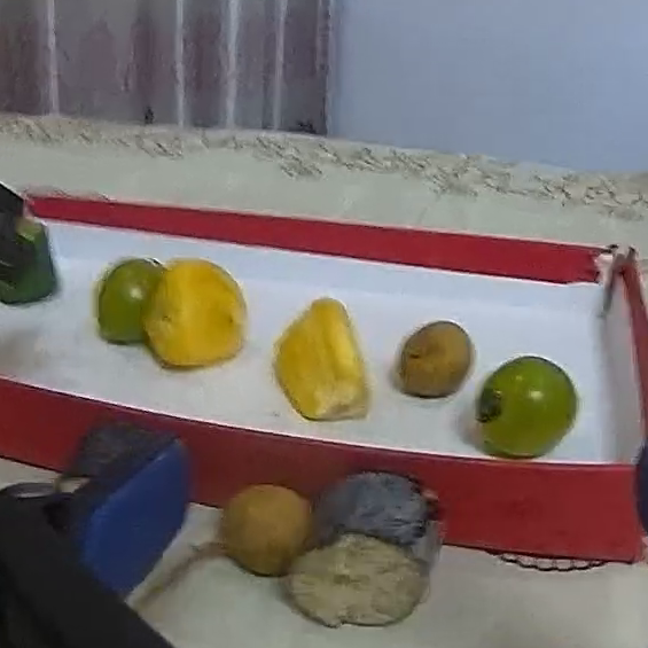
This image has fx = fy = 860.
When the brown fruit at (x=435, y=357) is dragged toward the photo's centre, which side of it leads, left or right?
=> Left.
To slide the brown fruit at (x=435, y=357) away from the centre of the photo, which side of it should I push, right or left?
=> Left.
